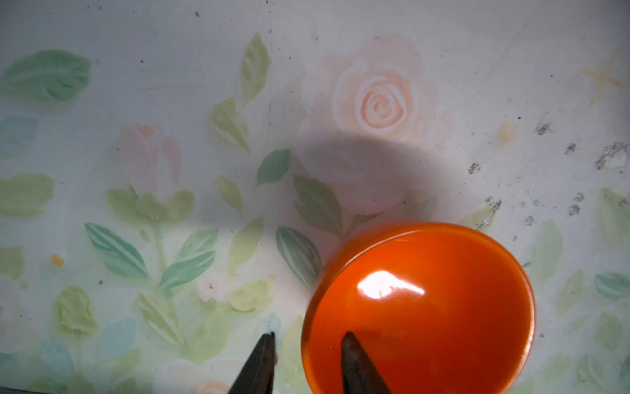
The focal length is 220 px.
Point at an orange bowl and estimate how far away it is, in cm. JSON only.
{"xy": [425, 307], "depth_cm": 13.5}
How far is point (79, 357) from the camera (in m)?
0.162
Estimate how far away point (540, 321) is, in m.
0.169
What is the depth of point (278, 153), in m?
0.136
